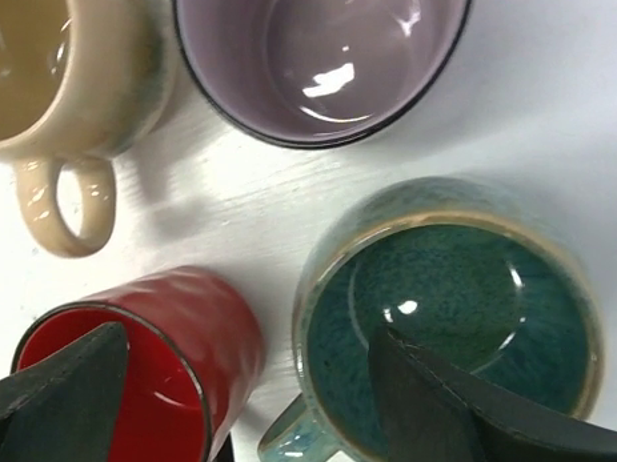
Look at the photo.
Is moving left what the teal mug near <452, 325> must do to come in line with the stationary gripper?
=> yes
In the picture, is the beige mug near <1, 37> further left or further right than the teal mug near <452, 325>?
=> left
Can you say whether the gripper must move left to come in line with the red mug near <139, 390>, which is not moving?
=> yes
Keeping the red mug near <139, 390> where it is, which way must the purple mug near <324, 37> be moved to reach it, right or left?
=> left
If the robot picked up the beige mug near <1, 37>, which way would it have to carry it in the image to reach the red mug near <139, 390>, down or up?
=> down
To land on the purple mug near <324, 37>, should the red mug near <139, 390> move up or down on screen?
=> up
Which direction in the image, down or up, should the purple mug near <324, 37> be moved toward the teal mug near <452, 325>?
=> down
